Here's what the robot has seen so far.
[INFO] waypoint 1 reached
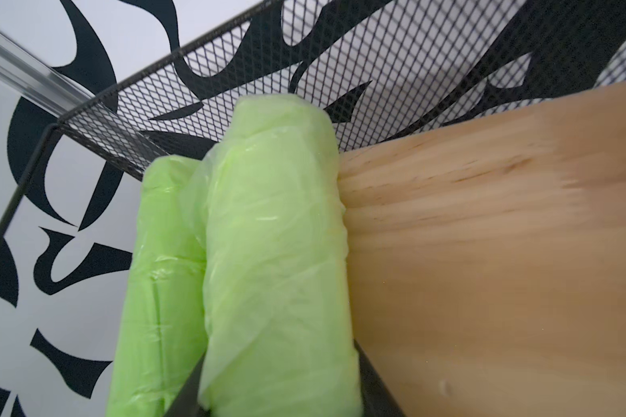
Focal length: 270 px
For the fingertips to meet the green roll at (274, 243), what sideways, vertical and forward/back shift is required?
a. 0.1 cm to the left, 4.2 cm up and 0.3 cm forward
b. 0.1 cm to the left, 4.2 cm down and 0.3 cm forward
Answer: a
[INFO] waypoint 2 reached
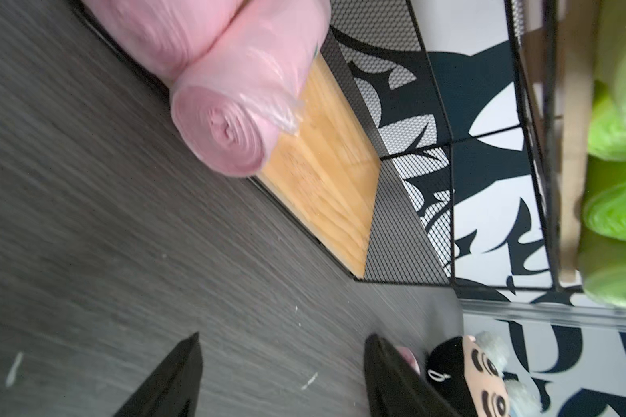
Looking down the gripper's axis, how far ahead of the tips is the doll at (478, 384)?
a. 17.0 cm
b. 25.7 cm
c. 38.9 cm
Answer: a
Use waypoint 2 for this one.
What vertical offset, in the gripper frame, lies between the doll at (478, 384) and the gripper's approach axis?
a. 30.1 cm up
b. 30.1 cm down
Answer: b
